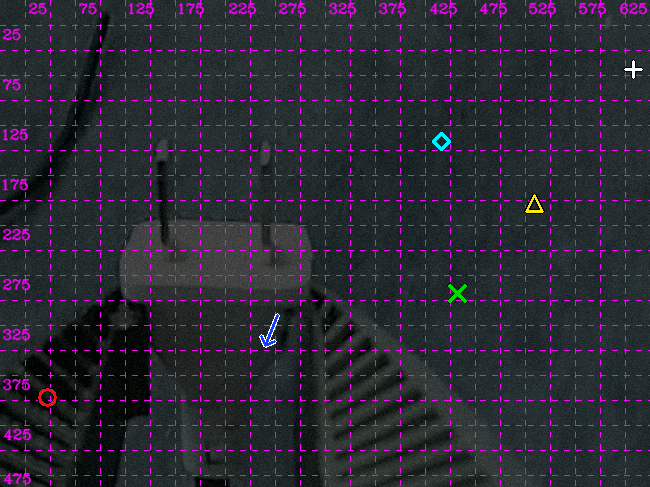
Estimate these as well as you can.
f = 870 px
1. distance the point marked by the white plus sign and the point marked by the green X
8.0 centimeters
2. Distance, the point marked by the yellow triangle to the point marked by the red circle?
16.3 centimeters
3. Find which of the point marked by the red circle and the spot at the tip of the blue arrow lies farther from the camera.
The spot at the tip of the blue arrow
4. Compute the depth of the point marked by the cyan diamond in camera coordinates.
24.2 centimeters
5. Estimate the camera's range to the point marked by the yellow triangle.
23.6 centimeters
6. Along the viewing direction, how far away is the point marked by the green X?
22.9 centimeters
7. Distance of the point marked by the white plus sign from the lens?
24.7 centimeters
